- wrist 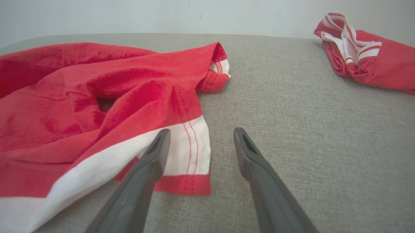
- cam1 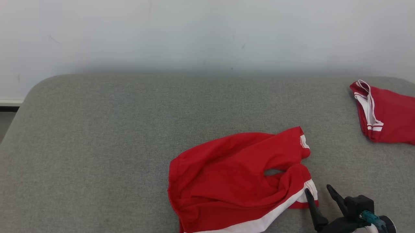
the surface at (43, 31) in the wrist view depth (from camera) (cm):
58.6
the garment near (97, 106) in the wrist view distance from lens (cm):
14.7
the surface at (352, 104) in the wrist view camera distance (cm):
17.5
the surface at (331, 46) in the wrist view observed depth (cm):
26.0
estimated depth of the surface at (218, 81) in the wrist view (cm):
18.0
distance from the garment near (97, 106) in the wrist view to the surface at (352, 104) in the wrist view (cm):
26.7
